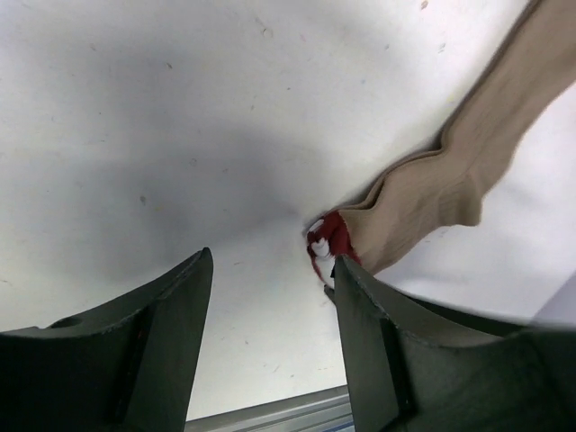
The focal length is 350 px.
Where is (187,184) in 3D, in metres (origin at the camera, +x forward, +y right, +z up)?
(0.142, -0.040, 0.014)

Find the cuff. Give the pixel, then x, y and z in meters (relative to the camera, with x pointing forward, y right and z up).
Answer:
(329, 238), at (0.192, 0.023, -0.011)

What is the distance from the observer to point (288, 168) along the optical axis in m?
0.163

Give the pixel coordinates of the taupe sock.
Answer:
(450, 175)

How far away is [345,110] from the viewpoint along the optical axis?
0.161 meters

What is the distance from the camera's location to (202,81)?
0.404 feet

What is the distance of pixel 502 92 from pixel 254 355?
224 millimetres

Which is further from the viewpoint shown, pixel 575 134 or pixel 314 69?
pixel 575 134

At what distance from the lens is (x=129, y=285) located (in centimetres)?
15.5

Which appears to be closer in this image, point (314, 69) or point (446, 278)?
point (314, 69)

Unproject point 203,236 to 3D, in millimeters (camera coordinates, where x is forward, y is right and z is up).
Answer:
(161, -38, -8)

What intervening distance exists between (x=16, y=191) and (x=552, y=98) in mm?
299

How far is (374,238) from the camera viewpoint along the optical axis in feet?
0.711

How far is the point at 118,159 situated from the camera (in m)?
0.124

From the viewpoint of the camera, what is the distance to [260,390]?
0.878ft

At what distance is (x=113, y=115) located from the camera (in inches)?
4.53

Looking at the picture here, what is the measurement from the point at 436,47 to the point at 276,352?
21.0 centimetres

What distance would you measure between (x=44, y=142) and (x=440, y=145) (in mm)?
196

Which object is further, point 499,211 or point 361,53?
point 499,211
